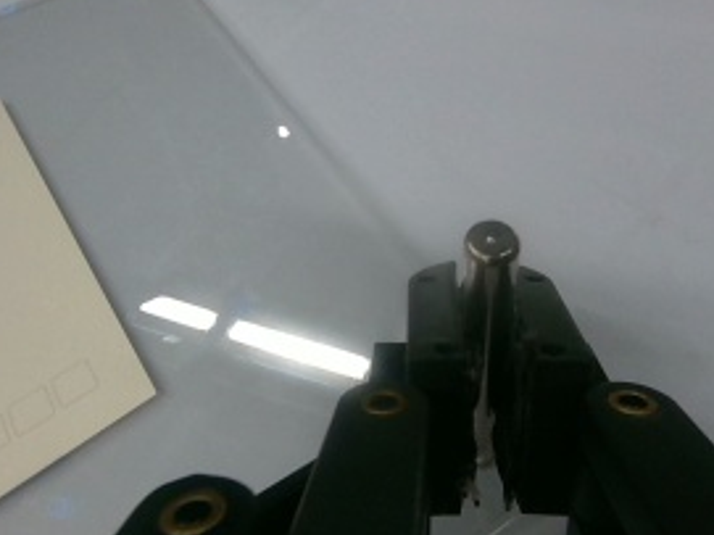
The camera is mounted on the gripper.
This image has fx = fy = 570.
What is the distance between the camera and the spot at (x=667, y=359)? 12 centimeters
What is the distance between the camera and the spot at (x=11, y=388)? 14 centimeters
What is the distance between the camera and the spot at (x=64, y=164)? 19 centimeters
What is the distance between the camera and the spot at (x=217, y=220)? 16 centimeters
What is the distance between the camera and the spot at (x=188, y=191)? 17 centimeters
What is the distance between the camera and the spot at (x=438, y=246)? 15 centimeters
